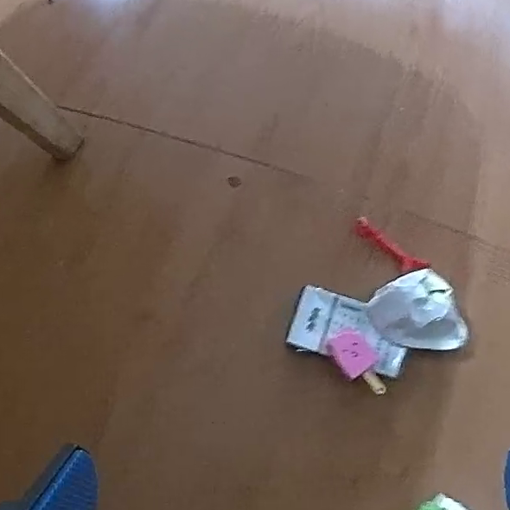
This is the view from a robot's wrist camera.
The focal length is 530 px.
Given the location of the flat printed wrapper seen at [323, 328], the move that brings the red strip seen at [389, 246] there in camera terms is 65 mm to the left, 76 mm down and 43 mm back.
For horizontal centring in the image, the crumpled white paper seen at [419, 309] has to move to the left.
